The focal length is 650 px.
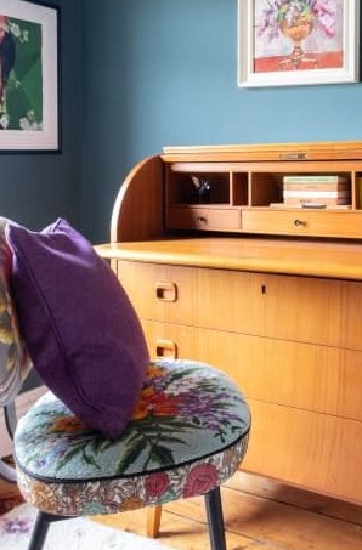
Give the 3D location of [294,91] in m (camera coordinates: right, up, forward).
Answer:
(0.38, 0.61, 2.08)

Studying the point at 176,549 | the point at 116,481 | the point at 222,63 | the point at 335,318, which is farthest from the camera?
the point at 222,63

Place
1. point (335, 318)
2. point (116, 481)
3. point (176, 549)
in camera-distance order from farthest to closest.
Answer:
point (176, 549)
point (335, 318)
point (116, 481)

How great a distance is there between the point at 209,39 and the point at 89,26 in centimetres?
58

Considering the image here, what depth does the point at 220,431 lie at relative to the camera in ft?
3.92

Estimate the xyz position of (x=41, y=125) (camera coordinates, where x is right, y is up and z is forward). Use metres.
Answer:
(-0.52, 0.56, 2.42)

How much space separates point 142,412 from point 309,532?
0.86 meters

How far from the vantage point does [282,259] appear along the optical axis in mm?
1550

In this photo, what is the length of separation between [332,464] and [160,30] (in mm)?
1624

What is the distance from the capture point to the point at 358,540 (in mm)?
1801

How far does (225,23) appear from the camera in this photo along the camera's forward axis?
2195mm

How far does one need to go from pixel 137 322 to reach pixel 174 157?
2.88 ft

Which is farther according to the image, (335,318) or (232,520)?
(232,520)

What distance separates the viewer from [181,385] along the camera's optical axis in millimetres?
1379

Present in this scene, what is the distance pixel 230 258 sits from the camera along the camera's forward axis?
5.24 feet

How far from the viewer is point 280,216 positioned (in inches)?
75.4

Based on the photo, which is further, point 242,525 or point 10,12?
point 10,12

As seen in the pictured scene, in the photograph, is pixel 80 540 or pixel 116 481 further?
pixel 80 540

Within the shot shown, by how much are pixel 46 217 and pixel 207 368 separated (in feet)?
4.05

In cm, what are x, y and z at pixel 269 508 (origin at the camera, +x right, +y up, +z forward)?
(26, -68, 197)

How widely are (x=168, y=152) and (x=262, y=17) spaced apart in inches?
22.1

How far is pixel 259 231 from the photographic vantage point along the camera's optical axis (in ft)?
6.41

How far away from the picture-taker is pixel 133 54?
2.44m
